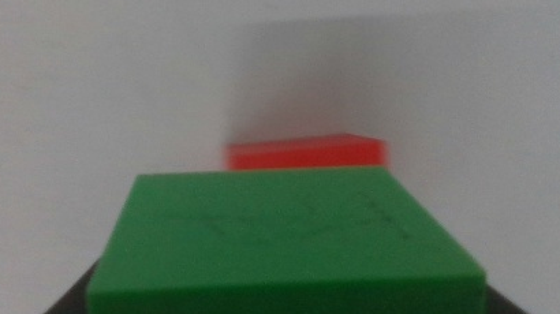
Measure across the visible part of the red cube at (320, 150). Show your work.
Real span ~ 6.3 cm
Endpoints: (225, 155), (385, 148)
Span in pixels = sqrt((385 - 225)**2 + (155 - 148)**2) = 160 px
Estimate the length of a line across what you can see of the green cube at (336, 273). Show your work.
Real span ~ 5.7 cm
Endpoints: (96, 273), (484, 273)
Span in pixels = 484 - 96 = 388 px
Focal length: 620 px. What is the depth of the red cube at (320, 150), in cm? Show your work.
Depth = focal length * real span / span in pixels = 620 * 6.3 / 160 = 24.4 cm
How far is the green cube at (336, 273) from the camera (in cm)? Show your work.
Depth = focal length * real span / span in pixels = 620 * 5.7 / 388 = 9.1 cm
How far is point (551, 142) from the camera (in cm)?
25.7
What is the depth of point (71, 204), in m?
0.24
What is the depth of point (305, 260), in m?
0.09
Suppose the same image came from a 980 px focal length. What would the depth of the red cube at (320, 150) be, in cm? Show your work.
Depth = focal length * real span / span in pixels = 980 * 6.3 / 160 = 38.6 cm
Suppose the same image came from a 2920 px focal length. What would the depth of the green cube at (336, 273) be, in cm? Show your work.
Depth = focal length * real span / span in pixels = 2920 * 5.7 / 388 = 42.9 cm
